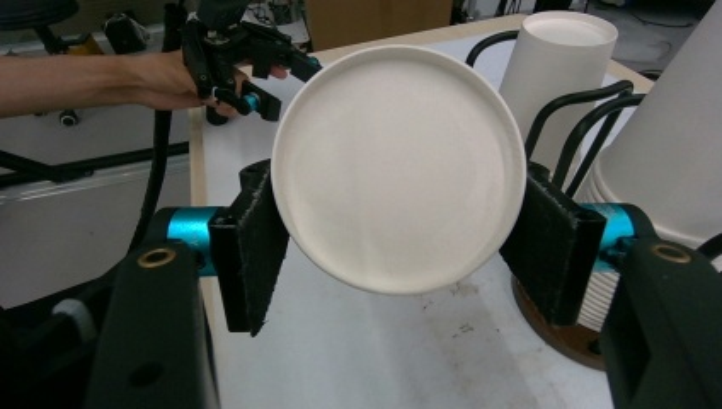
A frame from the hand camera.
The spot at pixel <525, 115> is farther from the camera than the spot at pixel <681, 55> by 90 mm.
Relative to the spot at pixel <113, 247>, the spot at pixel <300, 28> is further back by 861 mm.
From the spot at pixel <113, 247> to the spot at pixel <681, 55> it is 1422 mm.
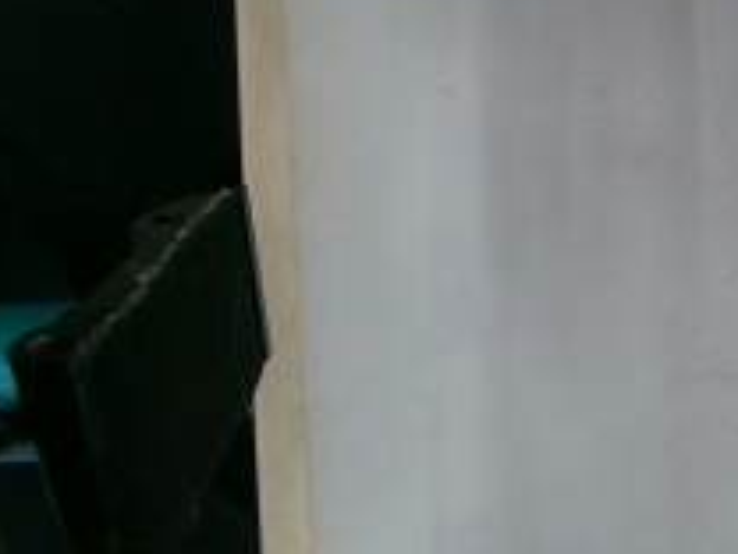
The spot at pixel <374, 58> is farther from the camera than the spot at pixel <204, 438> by 130 mm.
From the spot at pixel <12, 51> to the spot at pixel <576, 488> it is 317 mm.
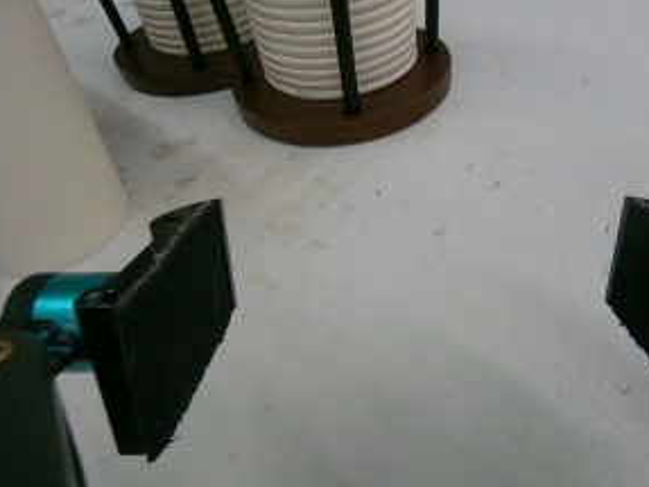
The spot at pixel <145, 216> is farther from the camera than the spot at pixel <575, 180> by 31 mm.
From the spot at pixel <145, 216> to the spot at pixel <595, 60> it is 221 mm.
